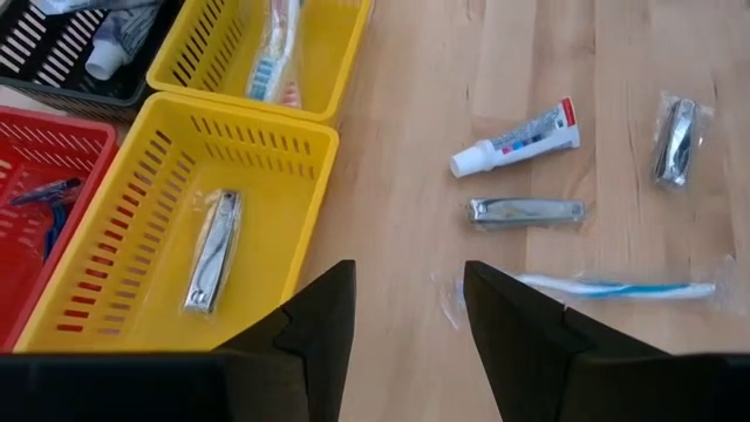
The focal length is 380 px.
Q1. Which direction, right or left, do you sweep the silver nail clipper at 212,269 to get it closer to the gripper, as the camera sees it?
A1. right

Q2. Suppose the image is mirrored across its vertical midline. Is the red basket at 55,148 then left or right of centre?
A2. right

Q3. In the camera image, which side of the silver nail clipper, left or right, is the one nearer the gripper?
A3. right

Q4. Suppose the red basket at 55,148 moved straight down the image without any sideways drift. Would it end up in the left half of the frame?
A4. yes

